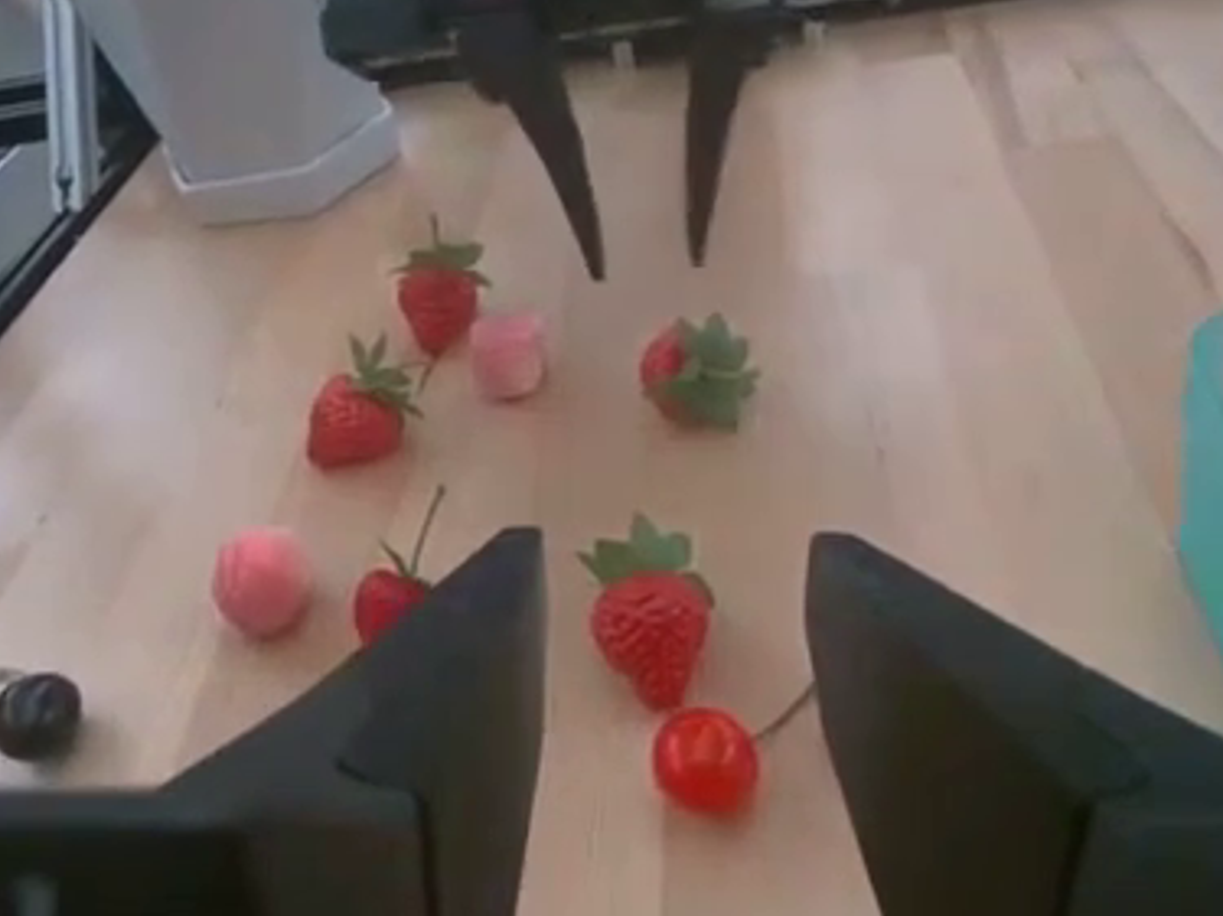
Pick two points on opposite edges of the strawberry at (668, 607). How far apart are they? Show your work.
Actual span ≈ 3.3 cm
Endpoints: (596, 635), (708, 592)
Span in pixels = √((708 - 596)² + (635 - 592)²) = 120 px
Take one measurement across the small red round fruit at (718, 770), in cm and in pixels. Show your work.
Actual span ≈ 2.6 cm
Endpoints: (716, 819), (721, 709)
Span in pixels = √((721 - 716)² + (819 - 709)²) = 110 px
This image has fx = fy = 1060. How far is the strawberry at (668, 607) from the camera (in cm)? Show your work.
Depth = focal length × actual span / span in pixels = 1060 × 3.3 / 120 = 29.1 cm
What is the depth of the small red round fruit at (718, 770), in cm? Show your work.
Depth = focal length × actual span / span in pixels = 1060 × 2.6 / 110 = 25.1 cm
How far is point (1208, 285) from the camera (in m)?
0.37
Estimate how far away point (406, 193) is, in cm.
54.4
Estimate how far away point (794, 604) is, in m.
0.30
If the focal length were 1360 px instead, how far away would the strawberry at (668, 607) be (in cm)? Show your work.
Depth = focal length × actual span / span in pixels = 1360 × 3.3 / 120 = 37.4 cm
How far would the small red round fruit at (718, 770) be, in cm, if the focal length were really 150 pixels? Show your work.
Depth = focal length × actual span / span in pixels = 150 × 2.6 / 110 = 3.5 cm
